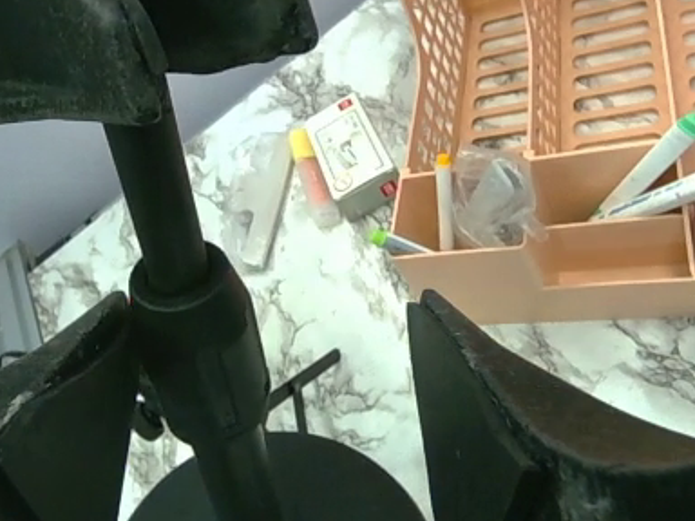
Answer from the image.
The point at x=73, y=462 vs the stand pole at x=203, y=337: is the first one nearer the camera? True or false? true
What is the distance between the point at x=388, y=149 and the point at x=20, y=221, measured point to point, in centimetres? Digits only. 43.4
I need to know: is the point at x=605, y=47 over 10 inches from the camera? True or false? true
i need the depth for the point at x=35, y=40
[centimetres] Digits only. 8.9
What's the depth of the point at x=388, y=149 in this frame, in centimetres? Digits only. 61.2
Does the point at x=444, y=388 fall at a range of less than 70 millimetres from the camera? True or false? false
